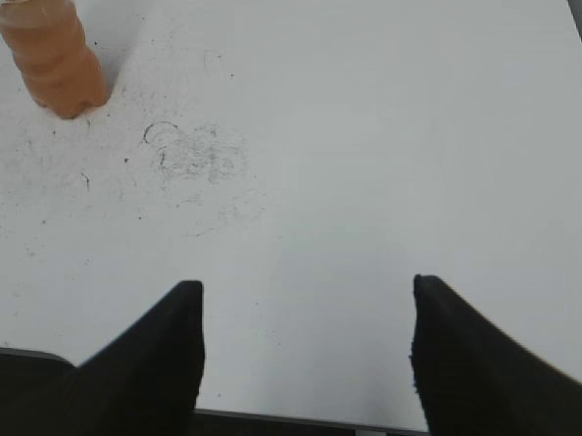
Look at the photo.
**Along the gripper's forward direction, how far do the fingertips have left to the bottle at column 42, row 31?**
0.26 m.

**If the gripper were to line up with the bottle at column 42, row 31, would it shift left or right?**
Left.

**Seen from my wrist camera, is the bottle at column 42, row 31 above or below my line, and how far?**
Up: 0.05 m.

